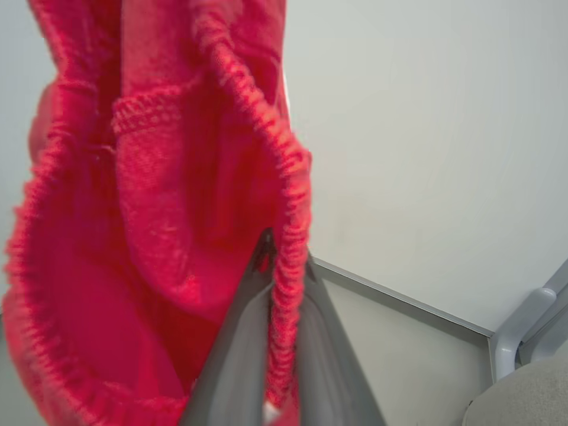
**Question:** Is pixel [336, 202] or pixel [16, 110] the nearer one?
Options: pixel [336, 202] | pixel [16, 110]
**Answer:** pixel [16, 110]

**Question:** quick check: pixel [524, 134] or pixel [367, 175] closer to cam?
Options: pixel [367, 175] | pixel [524, 134]
**Answer:** pixel [524, 134]

**Question:** Distance of pixel [363, 283] from the lens?
Options: 74.2 centimetres | 111.4 centimetres
**Answer:** 74.2 centimetres

**Question:** Estimate, in the real 3D scene, the distance from pixel [363, 283] to pixel [524, 134].
Options: 10.1 centimetres | 44.8 centimetres | 21.3 centimetres | 94.2 centimetres
**Answer:** 44.8 centimetres

**Question:** Along the viewing direction, how far away is pixel [354, 172]?
Options: 19.7 centimetres | 35.0 centimetres | 62.1 centimetres | 11.1 centimetres
**Answer:** 62.1 centimetres

**Question:** How far from the camera would you say pixel [422, 26] is?
Options: 21.5 centimetres | 46.2 centimetres
**Answer:** 46.2 centimetres

